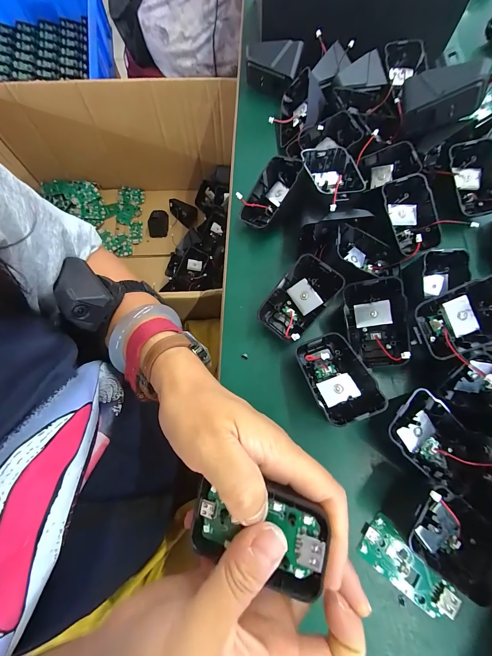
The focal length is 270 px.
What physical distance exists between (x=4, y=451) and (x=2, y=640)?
107mm

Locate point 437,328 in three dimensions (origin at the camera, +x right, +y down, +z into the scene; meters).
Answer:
(0.144, 0.001, 0.201)

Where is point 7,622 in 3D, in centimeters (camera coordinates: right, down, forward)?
(-13.2, 16.4, 14.8)

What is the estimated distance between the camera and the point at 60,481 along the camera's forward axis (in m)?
0.170

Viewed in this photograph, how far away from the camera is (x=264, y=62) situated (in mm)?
308

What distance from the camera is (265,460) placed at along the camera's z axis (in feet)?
0.458

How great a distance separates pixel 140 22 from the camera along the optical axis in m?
0.594

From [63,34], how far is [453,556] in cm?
151.2

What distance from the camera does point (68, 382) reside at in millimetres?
169

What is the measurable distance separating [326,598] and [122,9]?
103.1 cm

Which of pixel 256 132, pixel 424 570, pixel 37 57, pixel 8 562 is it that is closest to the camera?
pixel 8 562

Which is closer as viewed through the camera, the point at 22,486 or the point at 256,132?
the point at 22,486

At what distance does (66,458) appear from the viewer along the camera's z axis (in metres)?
0.172

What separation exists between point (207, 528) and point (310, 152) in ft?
1.025

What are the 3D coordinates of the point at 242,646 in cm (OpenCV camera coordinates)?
(-0.2, 14.2, 12.0)

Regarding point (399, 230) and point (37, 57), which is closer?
point (399, 230)

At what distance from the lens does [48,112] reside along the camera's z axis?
516 millimetres

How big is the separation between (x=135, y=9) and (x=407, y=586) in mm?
1013

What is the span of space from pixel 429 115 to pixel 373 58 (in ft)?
0.360

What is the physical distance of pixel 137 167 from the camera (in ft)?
2.080

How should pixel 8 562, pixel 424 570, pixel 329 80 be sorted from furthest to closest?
1. pixel 329 80
2. pixel 424 570
3. pixel 8 562

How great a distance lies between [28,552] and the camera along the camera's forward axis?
0.514ft

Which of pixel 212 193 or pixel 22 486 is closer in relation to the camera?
pixel 22 486
